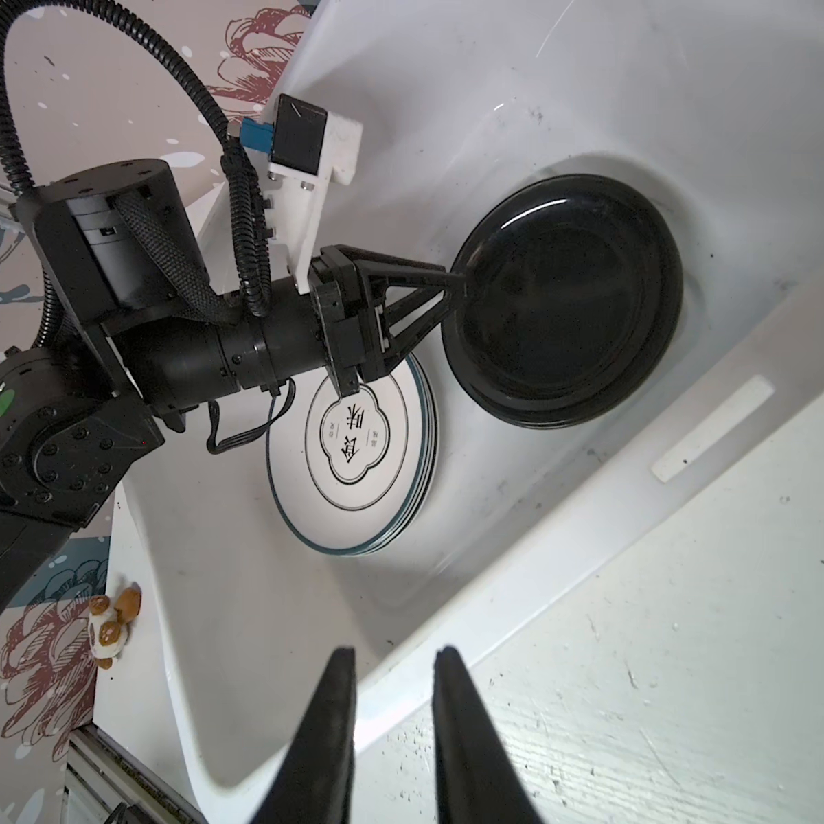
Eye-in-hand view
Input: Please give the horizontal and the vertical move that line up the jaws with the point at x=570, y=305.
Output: 117 millimetres to the right; 7 millimetres up
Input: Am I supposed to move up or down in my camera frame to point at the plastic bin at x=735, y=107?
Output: up
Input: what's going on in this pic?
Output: A black robot arm has its gripper at the rim of dark, glossy round dishware inside a white tub, with a stack of white plates with blue-green rims and Chinese characters beside it.
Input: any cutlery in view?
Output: no, none visible
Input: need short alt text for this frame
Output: A black robot arm reaches toward dark round dishware in a white bin, next to a stack of white plates.
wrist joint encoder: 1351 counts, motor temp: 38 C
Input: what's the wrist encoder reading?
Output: 1351 counts
